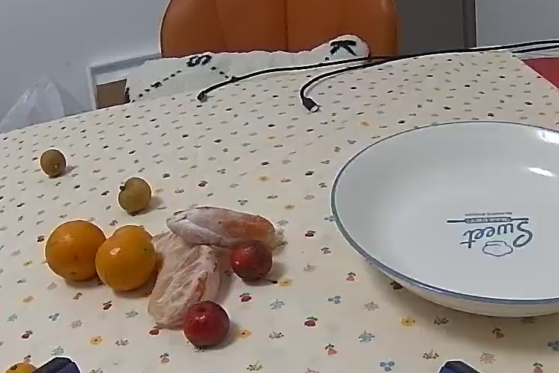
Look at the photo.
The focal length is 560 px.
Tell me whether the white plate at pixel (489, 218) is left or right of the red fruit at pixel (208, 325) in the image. right
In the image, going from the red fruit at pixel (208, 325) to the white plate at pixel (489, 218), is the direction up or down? up
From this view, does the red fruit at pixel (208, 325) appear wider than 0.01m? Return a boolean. True
